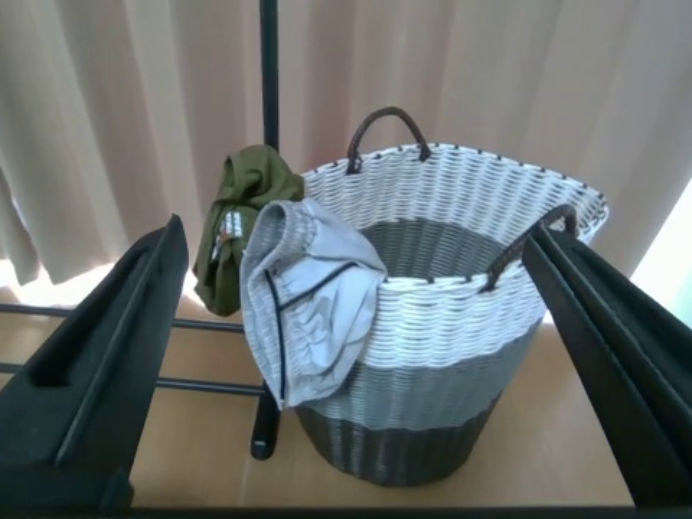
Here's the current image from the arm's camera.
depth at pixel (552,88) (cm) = 88.5
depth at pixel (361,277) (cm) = 46.9
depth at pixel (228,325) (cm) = 95.6
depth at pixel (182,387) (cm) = 83.6
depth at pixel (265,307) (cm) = 46.9
